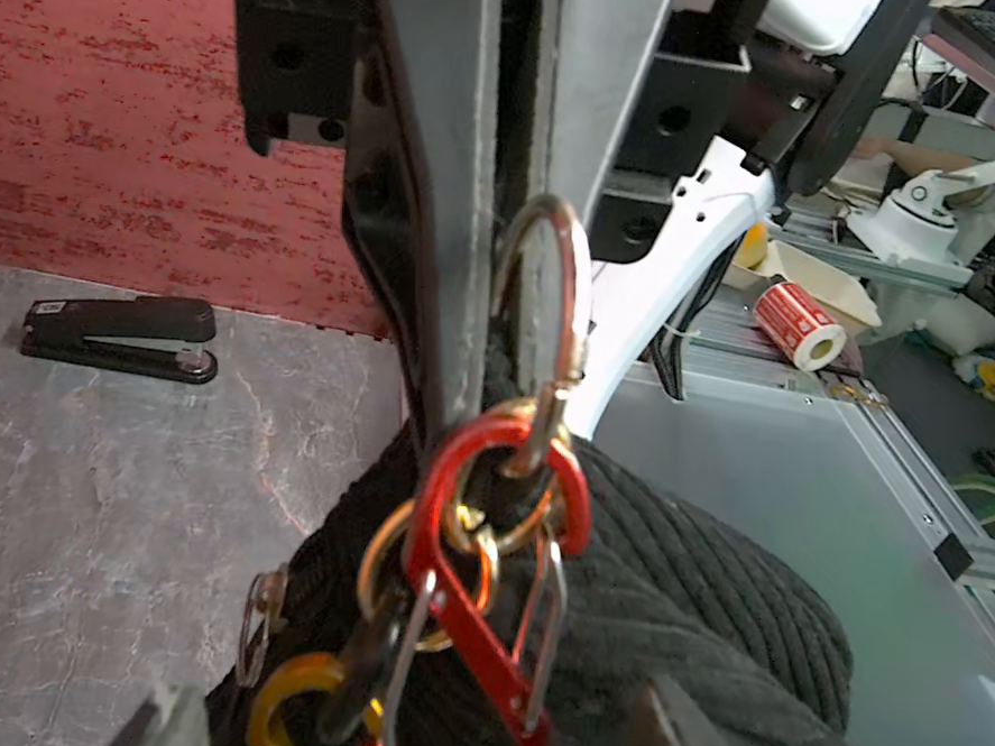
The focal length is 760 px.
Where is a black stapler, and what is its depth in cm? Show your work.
Location: (122, 339)
Opposite edges: (23, 327), (207, 342)
Size in pixels = √((207 − 23)² + (342 − 327)²) = 185 px
True size ≈ 14.3 cm
Distance from the camera = focal length × true size ÷ size in pixels = 760 × 14.3 ÷ 185 = 58.7 cm
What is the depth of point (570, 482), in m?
0.095
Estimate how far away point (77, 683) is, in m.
0.425
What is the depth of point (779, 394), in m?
0.841
